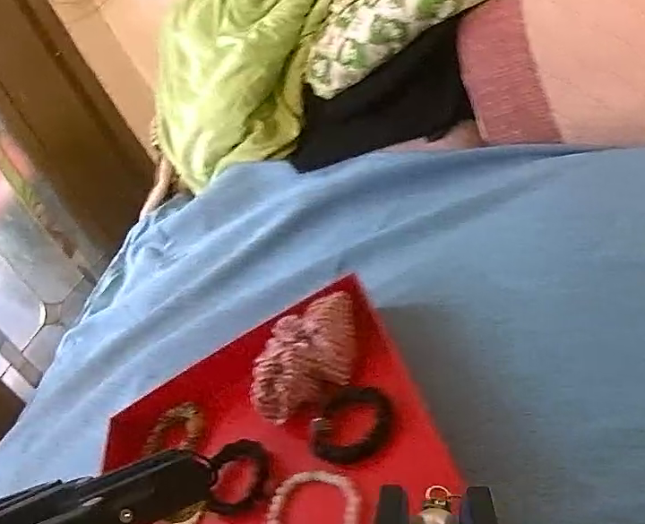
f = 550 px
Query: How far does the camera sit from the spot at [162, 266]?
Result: Around 729 mm.
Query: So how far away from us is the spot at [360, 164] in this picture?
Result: Estimated at 598 mm.
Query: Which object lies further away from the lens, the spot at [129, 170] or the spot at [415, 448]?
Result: I'd go with the spot at [129, 170].
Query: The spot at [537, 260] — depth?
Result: Close to 365 mm.
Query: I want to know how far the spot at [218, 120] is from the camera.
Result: Maybe 688 mm.
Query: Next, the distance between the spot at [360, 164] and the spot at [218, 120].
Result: Straight line: 213 mm.
